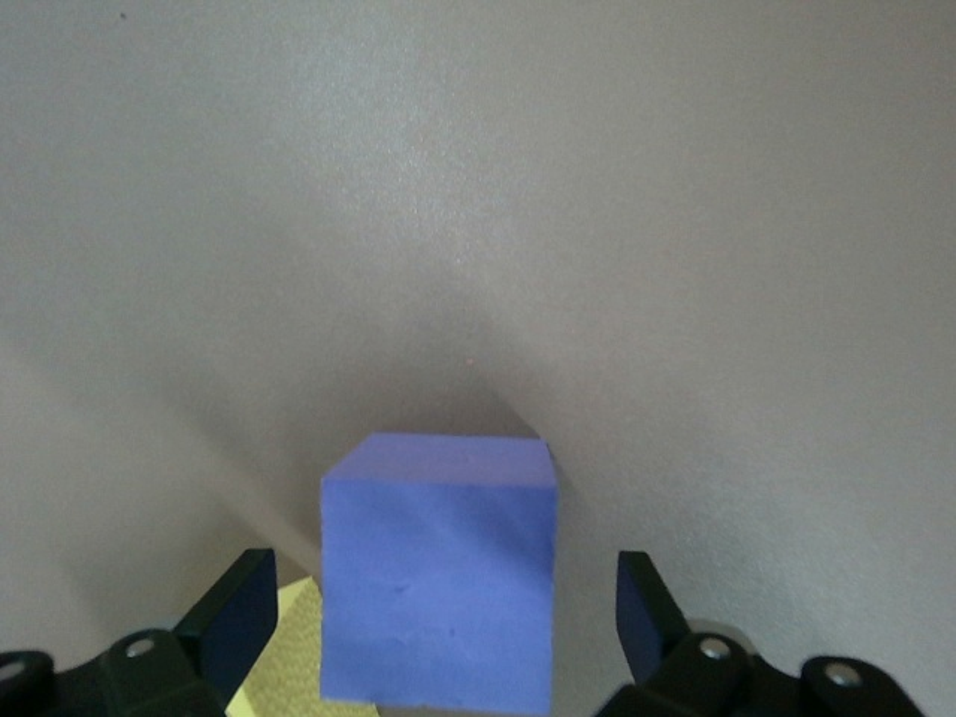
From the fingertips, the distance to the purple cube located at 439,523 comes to 3.1 cm.
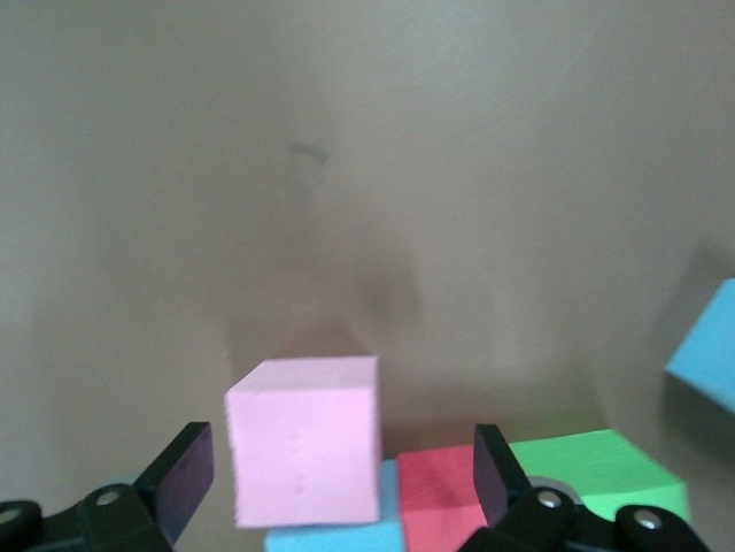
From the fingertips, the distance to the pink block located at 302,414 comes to 2.8 cm.
